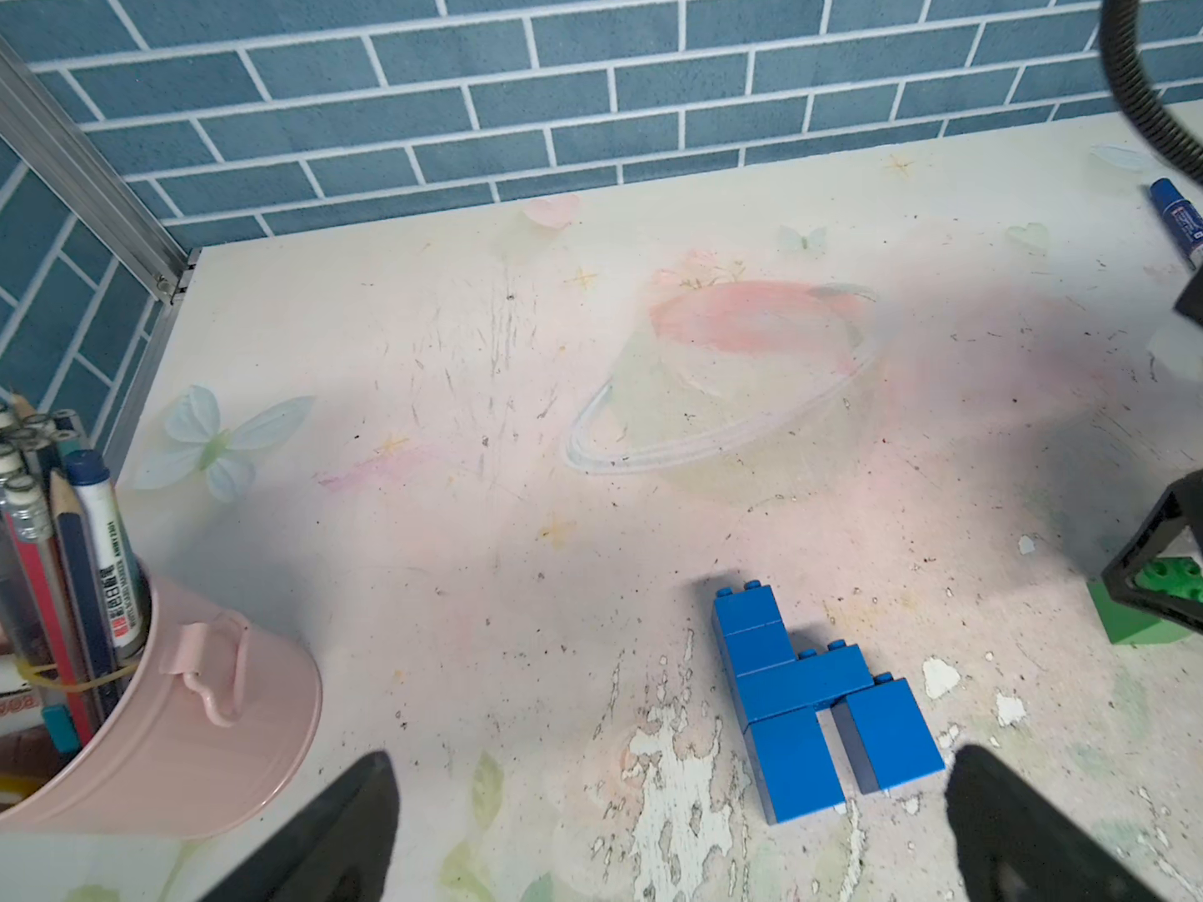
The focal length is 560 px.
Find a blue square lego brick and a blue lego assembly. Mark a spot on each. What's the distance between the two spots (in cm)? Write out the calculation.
Blue square lego brick: at (792, 764), depth ≈ 25.3 cm
Blue lego assembly: at (786, 685), depth ≈ 27.0 cm
Difference across the image ≈ 2.7 cm
Depth difference = 27.0 - 25.3 = 1.7 cm
Total distance = √(difference across the image² + depth difference²) = √(2.7² + 1.7²) = 3.2 cm
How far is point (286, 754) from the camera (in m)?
0.27
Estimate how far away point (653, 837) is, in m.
0.27
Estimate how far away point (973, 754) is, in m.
0.09
